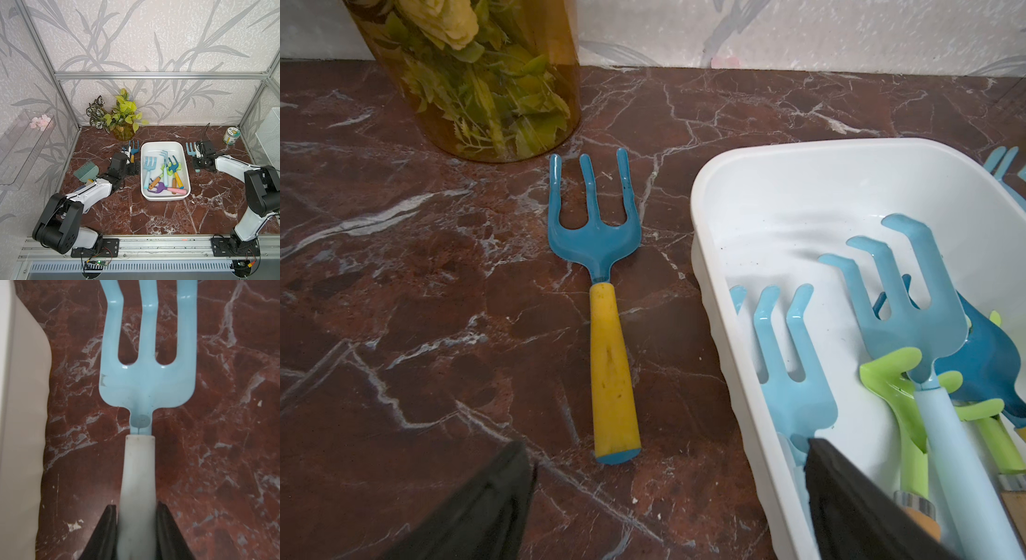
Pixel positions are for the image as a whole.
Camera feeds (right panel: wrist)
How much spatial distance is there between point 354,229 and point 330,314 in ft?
0.204

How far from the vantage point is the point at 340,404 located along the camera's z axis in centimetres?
18.5

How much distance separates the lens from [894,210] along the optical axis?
277 millimetres

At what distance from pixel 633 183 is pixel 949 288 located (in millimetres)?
238

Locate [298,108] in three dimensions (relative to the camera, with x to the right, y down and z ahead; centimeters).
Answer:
(-30.1, -13.7, 28.0)

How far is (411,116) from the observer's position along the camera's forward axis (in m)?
0.290

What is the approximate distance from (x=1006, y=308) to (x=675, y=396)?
0.259 metres

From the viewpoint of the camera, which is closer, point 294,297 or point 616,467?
point 616,467

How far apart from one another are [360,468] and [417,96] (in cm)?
23.4

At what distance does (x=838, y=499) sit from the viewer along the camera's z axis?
7.4 centimetres

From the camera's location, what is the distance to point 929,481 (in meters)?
0.193

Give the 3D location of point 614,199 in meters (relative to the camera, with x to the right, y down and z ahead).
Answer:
(-0.032, -0.065, 0.271)

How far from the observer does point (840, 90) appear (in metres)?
0.391

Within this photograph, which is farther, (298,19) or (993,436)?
(298,19)

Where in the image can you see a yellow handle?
[613, 373]

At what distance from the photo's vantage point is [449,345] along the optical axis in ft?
0.671

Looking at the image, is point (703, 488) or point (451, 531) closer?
point (451, 531)

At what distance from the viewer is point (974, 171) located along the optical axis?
232mm
